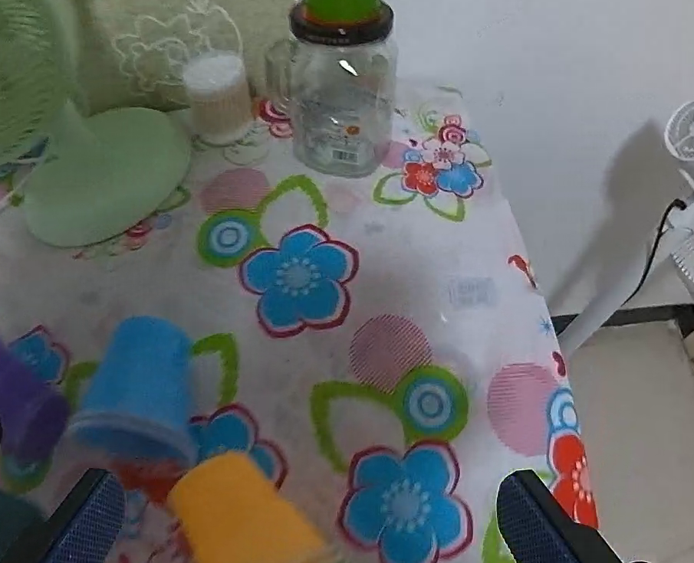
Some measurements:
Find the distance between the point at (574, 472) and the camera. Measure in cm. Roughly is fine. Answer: 27 centimeters
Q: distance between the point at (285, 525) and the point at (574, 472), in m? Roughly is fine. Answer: 0.19 meters
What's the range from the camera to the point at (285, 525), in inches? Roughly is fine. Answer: 8 inches
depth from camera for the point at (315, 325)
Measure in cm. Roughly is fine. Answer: 32 centimeters
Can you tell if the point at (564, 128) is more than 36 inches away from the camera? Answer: Nope
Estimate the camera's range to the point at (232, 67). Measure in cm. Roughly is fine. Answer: 38 centimeters
